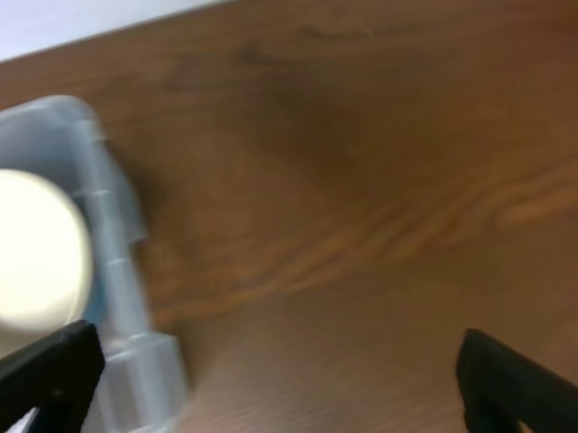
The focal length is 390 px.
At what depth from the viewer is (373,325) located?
14.50 inches

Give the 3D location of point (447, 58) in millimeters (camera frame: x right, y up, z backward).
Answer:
(176, 177, -440)

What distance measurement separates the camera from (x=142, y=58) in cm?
44.3

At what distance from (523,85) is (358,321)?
1.025 feet

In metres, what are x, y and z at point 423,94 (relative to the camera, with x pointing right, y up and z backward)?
(0.145, 0.133, -0.429)

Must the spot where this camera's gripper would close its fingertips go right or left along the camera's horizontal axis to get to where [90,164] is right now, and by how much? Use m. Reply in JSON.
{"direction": "left", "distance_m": 0.142}

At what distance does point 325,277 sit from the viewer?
1.245 ft

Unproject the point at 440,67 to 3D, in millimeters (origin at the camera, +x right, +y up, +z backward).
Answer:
(167, 165, -437)

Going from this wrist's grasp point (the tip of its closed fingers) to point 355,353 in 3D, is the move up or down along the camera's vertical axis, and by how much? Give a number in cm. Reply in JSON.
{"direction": "down", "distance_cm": 9.1}

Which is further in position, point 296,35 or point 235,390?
point 296,35

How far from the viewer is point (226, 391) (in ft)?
1.161

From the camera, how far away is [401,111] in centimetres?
42.4

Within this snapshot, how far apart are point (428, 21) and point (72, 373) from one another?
497 millimetres

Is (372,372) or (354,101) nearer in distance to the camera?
(372,372)

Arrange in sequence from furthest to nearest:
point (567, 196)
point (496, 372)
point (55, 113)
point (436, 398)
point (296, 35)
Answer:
point (296, 35)
point (567, 196)
point (436, 398)
point (55, 113)
point (496, 372)

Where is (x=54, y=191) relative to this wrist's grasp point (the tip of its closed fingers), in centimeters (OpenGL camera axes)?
(-17.8, 5.4, -20.0)

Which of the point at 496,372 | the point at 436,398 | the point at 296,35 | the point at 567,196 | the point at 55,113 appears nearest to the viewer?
the point at 496,372

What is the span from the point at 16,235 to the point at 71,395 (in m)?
0.323

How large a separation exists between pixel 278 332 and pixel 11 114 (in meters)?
0.283

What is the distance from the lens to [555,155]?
410mm

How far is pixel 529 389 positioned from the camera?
6.9 cm

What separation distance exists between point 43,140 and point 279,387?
293 mm

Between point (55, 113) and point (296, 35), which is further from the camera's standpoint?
point (296, 35)

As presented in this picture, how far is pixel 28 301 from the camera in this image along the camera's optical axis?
13.38 inches

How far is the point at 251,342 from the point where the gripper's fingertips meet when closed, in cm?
28.4

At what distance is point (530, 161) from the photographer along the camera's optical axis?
40.9 cm
